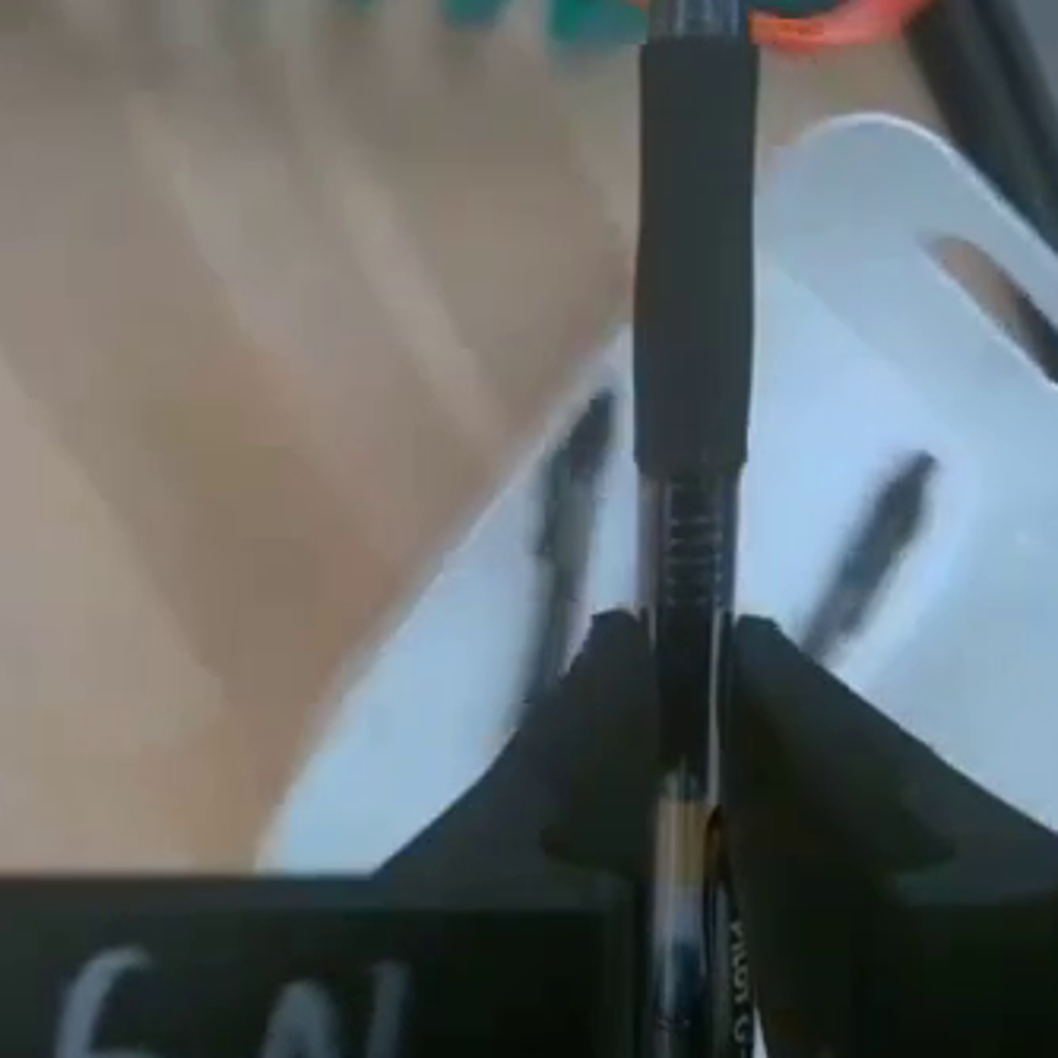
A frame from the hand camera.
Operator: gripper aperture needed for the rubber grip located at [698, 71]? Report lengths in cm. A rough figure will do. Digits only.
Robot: 1
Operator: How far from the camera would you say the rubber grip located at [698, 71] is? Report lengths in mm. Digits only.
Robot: 88
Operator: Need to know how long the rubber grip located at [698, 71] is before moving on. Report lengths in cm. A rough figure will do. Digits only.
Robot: 4
